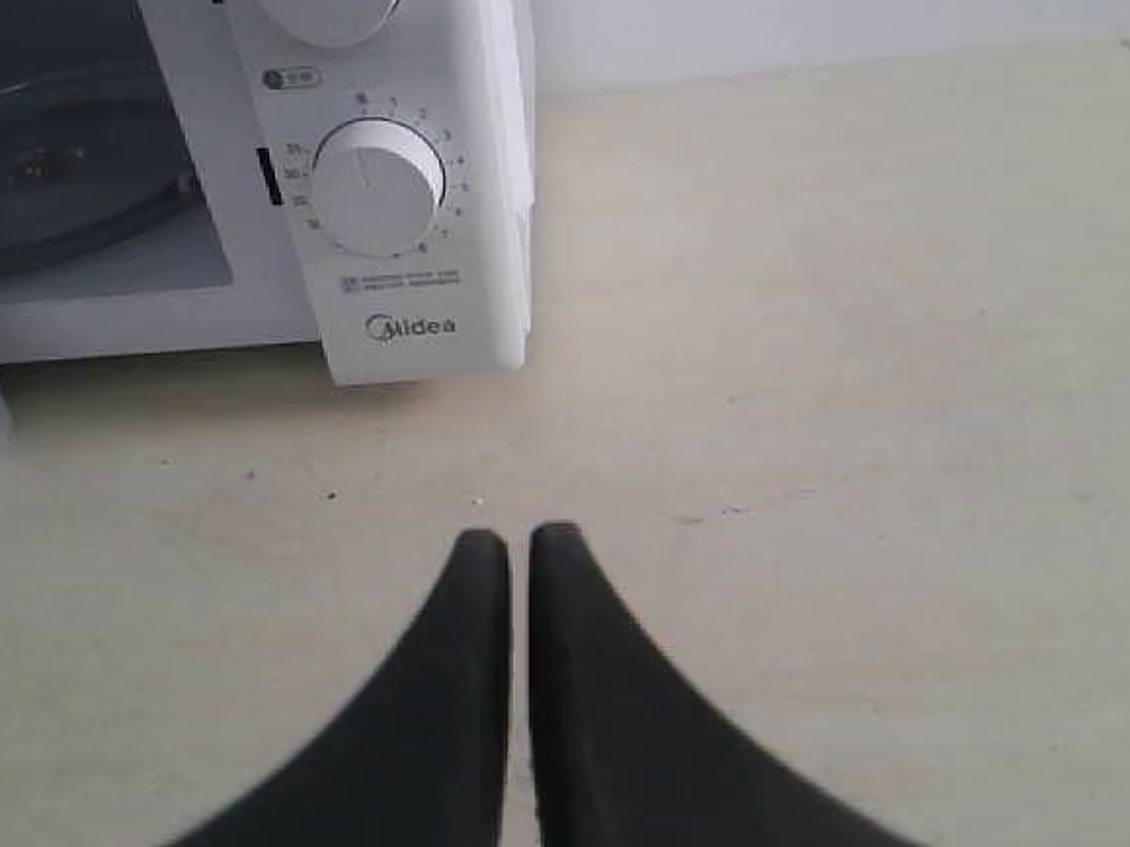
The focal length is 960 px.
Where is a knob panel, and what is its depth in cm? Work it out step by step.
Location: (377, 184)
Edge pixels: (313, 170), (439, 206)
Apparent size = √((439 − 313)² + (206 − 170)²) = 131 px
Actual size ≈ 4.4 cm
Depth = focal length × actual size ÷ apparent size = 960 × 4.4 ÷ 131 = 32.2 cm
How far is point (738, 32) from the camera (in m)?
0.648
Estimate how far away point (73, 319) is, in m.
0.391
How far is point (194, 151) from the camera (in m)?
0.335
